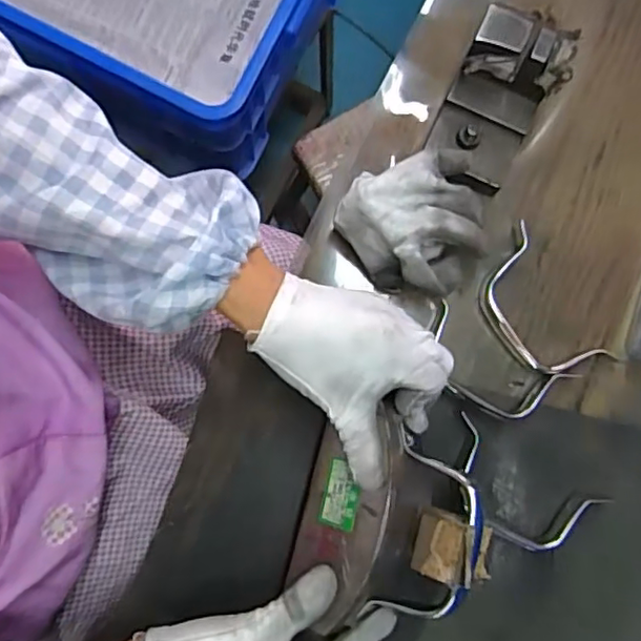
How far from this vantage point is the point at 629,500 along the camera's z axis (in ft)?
1.483

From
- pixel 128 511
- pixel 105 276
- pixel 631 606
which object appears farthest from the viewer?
pixel 128 511

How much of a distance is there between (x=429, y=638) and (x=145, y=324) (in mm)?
289

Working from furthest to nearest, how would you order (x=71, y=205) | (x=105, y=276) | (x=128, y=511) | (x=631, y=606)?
1. (x=128, y=511)
2. (x=631, y=606)
3. (x=105, y=276)
4. (x=71, y=205)

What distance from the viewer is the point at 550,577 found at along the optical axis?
0.446 m

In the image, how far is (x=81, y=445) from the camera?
403 mm

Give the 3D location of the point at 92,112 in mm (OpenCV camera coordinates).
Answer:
(-128, -117, 355)

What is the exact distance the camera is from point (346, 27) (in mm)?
1336

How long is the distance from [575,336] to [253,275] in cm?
24.9

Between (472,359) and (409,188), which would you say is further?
(472,359)

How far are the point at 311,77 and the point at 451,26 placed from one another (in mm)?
870

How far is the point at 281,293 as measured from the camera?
0.362 m

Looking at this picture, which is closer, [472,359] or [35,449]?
[35,449]

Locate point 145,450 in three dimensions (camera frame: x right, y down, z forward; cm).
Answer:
(-13.4, 10.0, 48.5)

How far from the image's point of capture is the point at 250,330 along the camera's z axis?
0.356 meters

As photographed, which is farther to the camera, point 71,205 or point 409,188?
point 409,188

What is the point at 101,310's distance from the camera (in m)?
0.350

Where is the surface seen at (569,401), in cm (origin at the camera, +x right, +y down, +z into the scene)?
(17.8, 5.8, 45.3)

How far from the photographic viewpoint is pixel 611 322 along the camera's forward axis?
18.30 inches

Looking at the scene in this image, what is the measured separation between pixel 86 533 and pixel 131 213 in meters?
0.210

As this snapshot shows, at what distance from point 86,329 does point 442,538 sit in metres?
0.306

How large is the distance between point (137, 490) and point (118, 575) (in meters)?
0.068

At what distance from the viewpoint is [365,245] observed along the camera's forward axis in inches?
16.77
